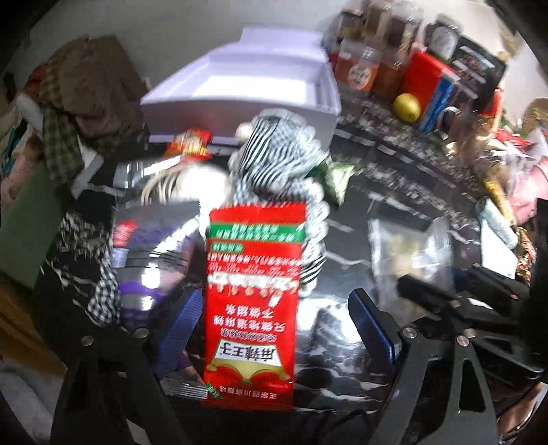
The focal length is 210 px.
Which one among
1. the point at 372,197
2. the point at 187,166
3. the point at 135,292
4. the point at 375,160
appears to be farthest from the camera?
the point at 375,160

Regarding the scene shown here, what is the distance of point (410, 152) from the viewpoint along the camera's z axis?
25.5cm

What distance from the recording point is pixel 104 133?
47.3 centimetres

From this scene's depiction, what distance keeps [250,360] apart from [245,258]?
0.200 ft

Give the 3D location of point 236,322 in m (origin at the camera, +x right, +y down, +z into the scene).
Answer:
(-0.021, 0.051, 0.109)

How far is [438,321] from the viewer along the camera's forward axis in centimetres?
10.3

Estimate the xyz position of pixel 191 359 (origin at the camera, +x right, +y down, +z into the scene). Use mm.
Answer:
(-55, 87, 116)

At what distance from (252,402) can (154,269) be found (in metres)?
0.102

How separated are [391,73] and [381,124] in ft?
0.526

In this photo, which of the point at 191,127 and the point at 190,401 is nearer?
the point at 190,401

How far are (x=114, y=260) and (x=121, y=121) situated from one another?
2.427ft

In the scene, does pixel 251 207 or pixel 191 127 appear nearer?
pixel 251 207

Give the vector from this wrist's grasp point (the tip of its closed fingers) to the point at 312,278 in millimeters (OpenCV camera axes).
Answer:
(27, -3, 8)

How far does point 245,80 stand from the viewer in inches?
12.35

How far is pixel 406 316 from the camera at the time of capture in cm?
13.5

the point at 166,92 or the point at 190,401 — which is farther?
the point at 166,92

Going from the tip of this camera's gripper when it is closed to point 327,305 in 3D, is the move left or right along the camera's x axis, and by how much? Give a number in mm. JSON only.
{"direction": "right", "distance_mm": 39}

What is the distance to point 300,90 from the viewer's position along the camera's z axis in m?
0.301

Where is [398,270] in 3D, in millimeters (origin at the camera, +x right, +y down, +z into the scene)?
(107, 34, 156)

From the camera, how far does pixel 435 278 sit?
0.462ft

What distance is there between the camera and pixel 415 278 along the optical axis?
0.122 metres

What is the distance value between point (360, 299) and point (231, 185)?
0.130 meters

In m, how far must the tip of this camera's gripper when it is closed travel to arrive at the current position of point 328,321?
0.050

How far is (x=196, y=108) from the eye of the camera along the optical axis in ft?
0.600

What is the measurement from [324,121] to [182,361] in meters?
0.224

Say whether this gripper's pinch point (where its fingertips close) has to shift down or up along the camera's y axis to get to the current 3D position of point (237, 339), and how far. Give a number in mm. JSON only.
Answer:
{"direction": "down", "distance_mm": 26}

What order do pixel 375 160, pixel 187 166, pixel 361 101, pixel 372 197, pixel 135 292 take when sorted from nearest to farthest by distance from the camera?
pixel 135 292 < pixel 187 166 < pixel 372 197 < pixel 375 160 < pixel 361 101
